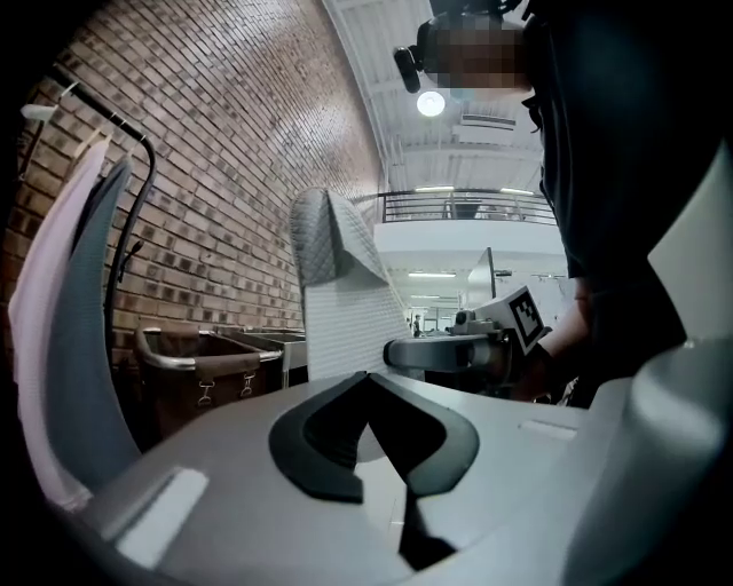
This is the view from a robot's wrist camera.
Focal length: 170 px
Estimate the real-world distance between the spot at x=467, y=189 and the spot at x=444, y=298. Answer in a sentence.
Measured in 3D, the distance from the spot at x=467, y=189 to the spot at x=444, y=298 is 315 cm.
Estimate the real-world distance between the spot at x=454, y=267 and the spot at x=276, y=155. Answer in a sentence.
Measured in 3D, the distance from the spot at x=454, y=267 to the spot at x=276, y=155 is 371 cm.
Estimate the real-world distance between the spot at x=385, y=362 and the spot at x=520, y=210. Answer in a sentence.
Measured in 3D, the distance from the spot at x=385, y=362 to the spot at x=520, y=210 is 455 cm.
Camera distance of the spot at x=467, y=189? Answer in a sentence.
Along the camera's viewing axis, the spot at x=467, y=189 is 315 cm out.
in the picture how much farther away the spot at x=444, y=298 is than the spot at x=520, y=210
Answer in a sentence.
With the spot at x=520, y=210 set to zero depth, the spot at x=444, y=298 sits at 235 cm.
For this image, determine the depth of the spot at x=385, y=362. Answer in a sentence.
The distance between the camera and the spot at x=385, y=362 comes out to 16 cm.
